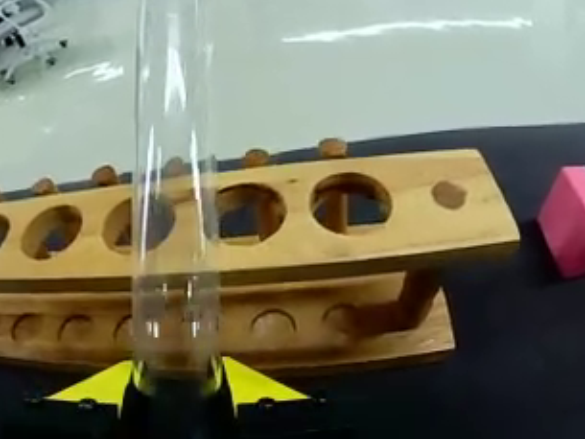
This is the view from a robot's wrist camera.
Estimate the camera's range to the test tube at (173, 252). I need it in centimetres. 8.7 centimeters
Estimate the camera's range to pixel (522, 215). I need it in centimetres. 20.5 centimeters
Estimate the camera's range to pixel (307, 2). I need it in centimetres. 251.7 centimeters
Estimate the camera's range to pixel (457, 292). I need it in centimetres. 17.9 centimeters
